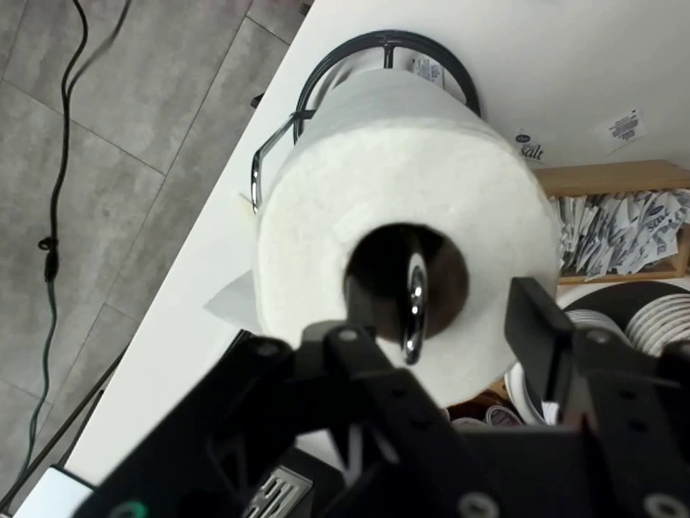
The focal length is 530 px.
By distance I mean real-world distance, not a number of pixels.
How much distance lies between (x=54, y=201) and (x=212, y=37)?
25.08 inches

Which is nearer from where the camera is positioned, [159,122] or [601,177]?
[601,177]

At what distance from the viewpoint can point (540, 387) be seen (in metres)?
0.140

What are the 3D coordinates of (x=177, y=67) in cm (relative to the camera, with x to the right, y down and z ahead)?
(-41.0, -46.8, 129.3)

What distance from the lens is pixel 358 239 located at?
172 millimetres

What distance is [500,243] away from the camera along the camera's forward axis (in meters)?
0.171

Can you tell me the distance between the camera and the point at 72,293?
1561 millimetres

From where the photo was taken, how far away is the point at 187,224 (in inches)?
57.24

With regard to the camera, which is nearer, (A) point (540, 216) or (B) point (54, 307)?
(A) point (540, 216)

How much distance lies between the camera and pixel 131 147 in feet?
4.526

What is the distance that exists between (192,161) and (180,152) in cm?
3.7

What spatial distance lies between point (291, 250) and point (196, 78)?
126.1cm

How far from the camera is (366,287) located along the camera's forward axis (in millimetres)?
157

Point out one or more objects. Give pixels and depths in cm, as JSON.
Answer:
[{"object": "floor", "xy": [95, 180], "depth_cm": 142.0}, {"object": "paper roll", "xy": [411, 180], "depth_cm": 16.2}, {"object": "towel holder", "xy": [389, 39], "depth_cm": 43.7}, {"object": "tabletop", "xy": [548, 65], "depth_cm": 44.6}]

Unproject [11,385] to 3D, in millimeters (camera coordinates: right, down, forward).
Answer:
(-1085, 413, 1713)

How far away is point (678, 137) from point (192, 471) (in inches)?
20.23

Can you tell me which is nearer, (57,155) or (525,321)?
(525,321)

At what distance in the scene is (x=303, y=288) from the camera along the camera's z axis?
0.178 m
